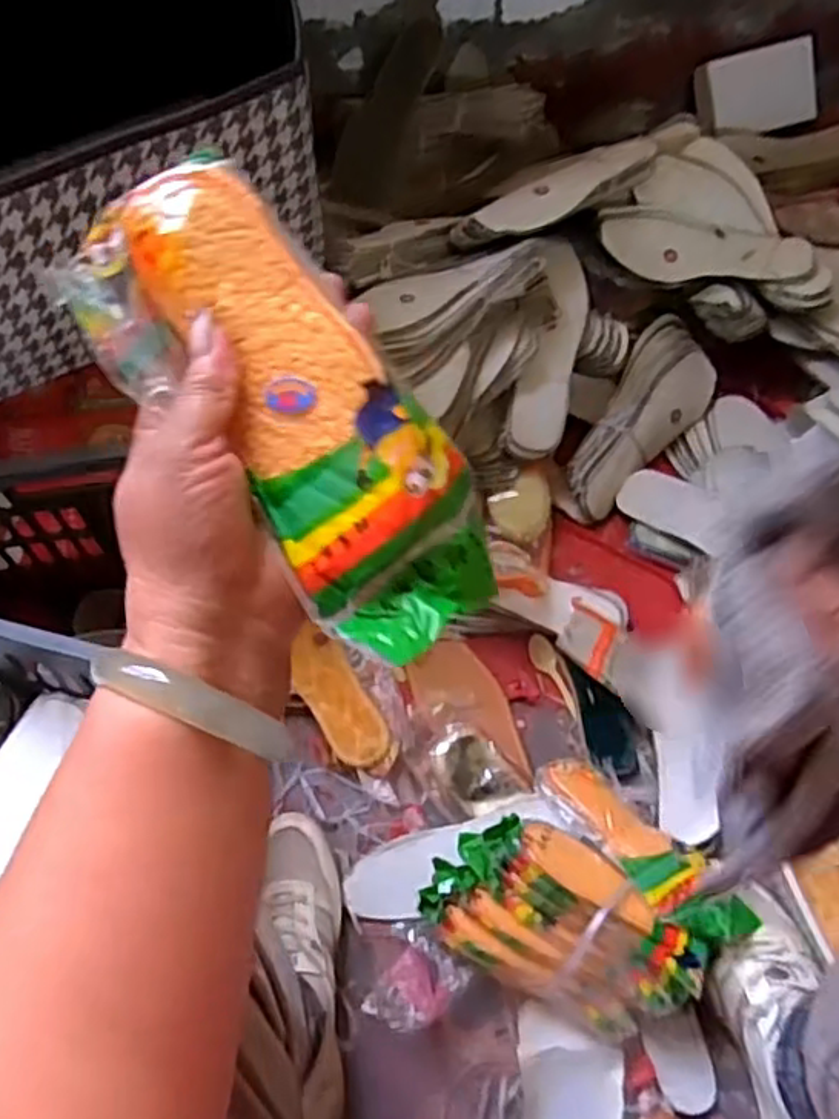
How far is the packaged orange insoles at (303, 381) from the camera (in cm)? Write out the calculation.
Opposite edges: (117, 198), (457, 621)
Physical size ≈ 19.6 cm
Size in the image = √((457 - 117)² + (621 - 198)²) = 543 px
Focal length ≈ 870 px
Depth = focal length × physical size / size in the image = 870 × 19.6 / 543 = 31.4 cm
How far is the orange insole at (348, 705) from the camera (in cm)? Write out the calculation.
Opposite edges: (300, 630), (381, 768)
Physical size ≈ 14.9 cm
Size in the image = √((381 - 300)² + (768 - 630)²) = 160 px
Depth = focal length × physical size / size in the image = 870 × 14.9 / 160 = 81.0 cm
